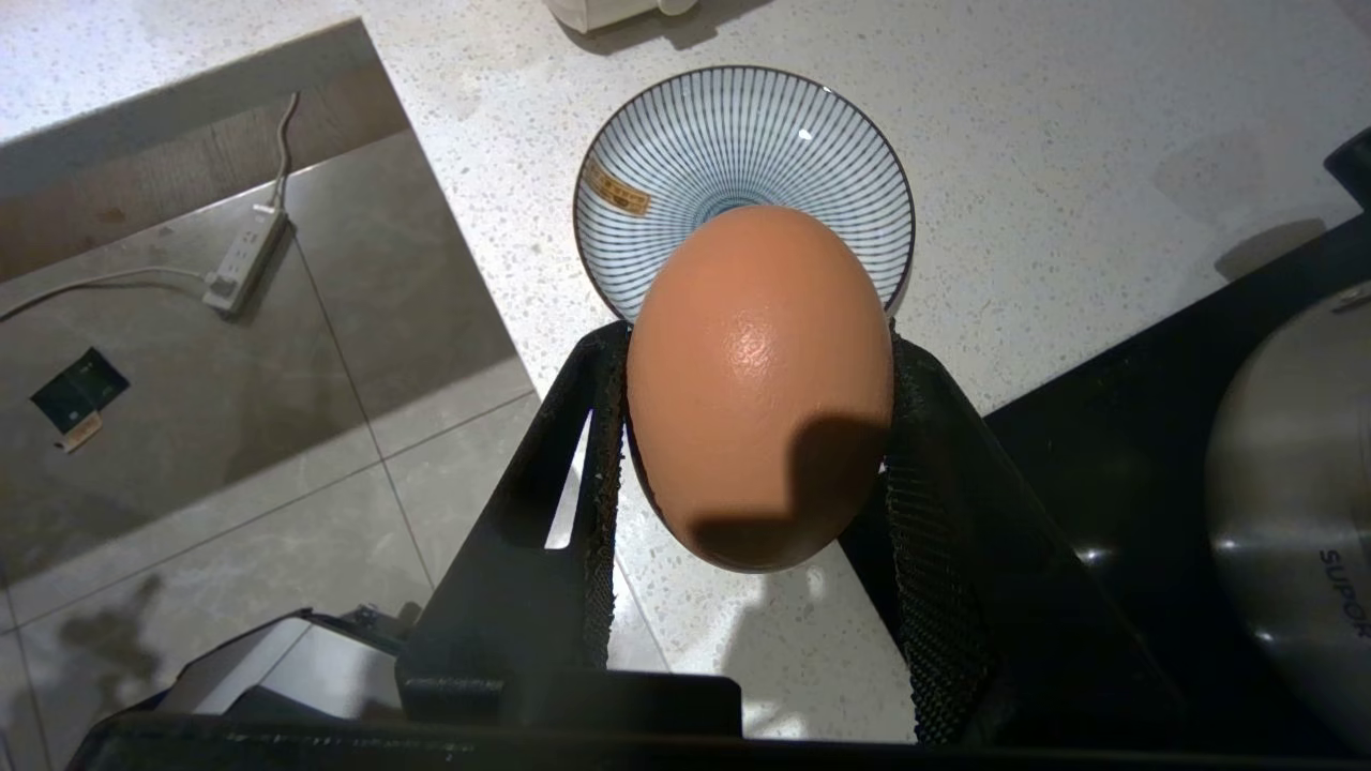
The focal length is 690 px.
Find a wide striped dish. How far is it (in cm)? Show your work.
Location: (735, 137)
Endpoints: (575, 199), (907, 182)
Size in pixels = sqrt((907 - 575)^2 + (199 - 182)^2) = 332 px
True size ≈ 18.2 cm
Depth = focal length * true size / size in pixels = 690 * 18.2 / 332 = 37.8 cm
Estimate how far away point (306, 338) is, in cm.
126.3
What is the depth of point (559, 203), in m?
0.40
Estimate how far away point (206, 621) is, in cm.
112.5
